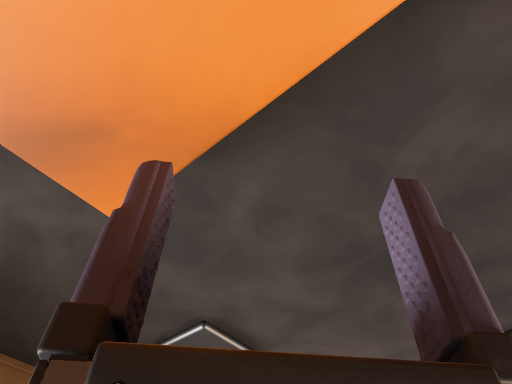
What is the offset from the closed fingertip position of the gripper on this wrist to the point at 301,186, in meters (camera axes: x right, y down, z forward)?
(0.017, -0.002, 0.091)

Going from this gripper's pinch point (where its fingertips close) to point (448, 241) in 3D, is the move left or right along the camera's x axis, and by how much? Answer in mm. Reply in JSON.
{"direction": "right", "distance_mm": 43}

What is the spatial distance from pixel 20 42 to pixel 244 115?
0.248ft

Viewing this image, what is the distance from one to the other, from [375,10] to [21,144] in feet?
0.445

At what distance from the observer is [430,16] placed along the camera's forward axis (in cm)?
16.1

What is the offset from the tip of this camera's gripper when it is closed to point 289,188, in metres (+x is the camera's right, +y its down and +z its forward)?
(0.011, -0.001, 0.092)

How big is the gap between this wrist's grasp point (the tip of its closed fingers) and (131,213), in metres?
0.049

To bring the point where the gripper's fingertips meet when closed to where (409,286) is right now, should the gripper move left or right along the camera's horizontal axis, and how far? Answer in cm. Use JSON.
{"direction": "right", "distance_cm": 3.3}

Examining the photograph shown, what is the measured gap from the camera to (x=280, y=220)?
0.239 meters

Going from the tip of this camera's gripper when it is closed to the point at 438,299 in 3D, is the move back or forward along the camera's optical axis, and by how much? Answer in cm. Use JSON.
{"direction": "back", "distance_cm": 3.9}

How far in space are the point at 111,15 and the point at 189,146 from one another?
5.1cm

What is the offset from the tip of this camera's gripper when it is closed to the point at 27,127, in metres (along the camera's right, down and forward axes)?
(-0.093, -0.023, 0.018)

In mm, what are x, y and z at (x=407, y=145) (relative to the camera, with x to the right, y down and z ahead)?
(77, -24, 201)

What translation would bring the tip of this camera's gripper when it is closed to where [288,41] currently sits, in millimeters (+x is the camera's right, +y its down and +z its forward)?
(2, -46, -6)

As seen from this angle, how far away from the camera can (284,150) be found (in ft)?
0.674

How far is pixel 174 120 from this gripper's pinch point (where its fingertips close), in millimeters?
47

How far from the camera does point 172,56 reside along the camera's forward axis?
12.9 centimetres

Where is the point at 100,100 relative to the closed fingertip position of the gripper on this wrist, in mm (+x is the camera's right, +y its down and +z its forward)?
(-63, -31, 10)

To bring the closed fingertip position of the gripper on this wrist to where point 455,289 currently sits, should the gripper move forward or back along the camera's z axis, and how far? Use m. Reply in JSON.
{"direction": "back", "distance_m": 0.038}

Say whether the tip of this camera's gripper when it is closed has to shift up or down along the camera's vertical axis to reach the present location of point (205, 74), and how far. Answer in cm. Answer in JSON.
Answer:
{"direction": "up", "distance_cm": 3.8}
